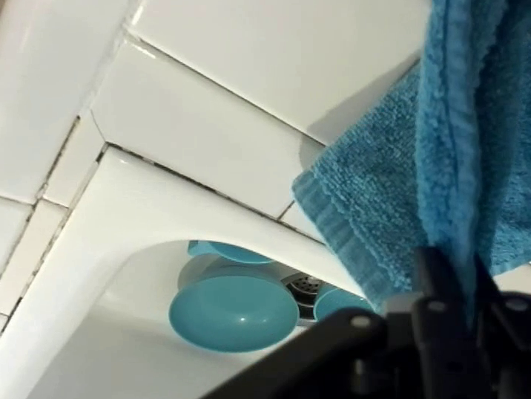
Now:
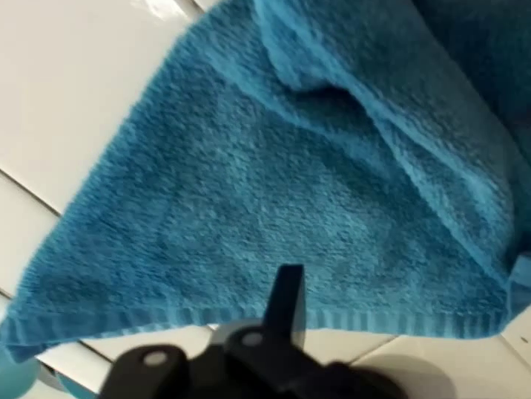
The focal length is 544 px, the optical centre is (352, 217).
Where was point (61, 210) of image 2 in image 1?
hidden
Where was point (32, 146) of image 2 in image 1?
hidden
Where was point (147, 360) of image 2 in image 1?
on the gripper
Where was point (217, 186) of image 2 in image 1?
out of view
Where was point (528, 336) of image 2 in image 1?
out of view
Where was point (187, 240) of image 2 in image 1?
out of view
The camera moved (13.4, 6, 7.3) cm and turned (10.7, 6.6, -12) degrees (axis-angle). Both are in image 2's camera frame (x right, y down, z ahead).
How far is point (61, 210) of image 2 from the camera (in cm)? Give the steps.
In image 1: hidden, so can't triangulate
Estimated depth ≈ 23.4 cm
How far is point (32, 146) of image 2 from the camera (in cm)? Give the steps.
In image 1: hidden, so can't triangulate
Estimated depth ≈ 21.7 cm
